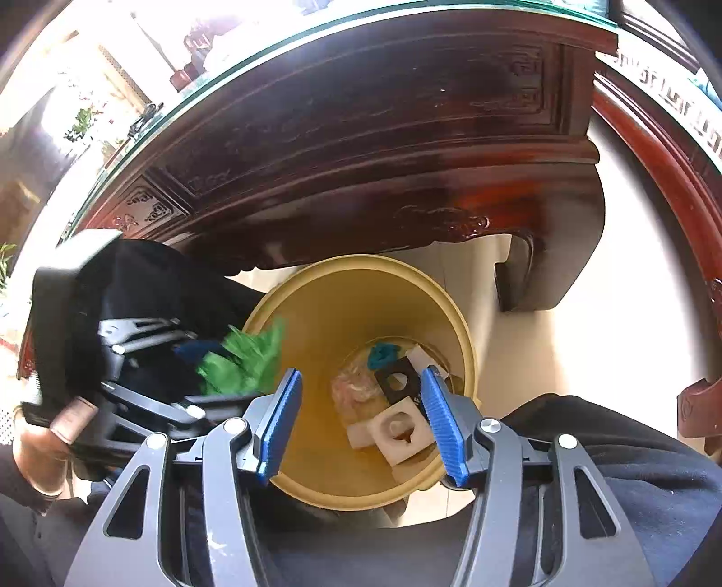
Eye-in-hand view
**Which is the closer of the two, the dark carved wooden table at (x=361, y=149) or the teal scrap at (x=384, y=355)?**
The dark carved wooden table

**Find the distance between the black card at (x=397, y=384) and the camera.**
495 mm

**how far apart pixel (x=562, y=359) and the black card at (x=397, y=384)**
328 mm

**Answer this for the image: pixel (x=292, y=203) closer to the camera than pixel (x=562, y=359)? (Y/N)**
Y

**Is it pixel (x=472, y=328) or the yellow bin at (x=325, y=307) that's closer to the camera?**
The yellow bin at (x=325, y=307)

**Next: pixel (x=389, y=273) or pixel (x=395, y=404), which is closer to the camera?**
Pixel (x=389, y=273)

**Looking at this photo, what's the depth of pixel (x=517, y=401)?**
423 mm

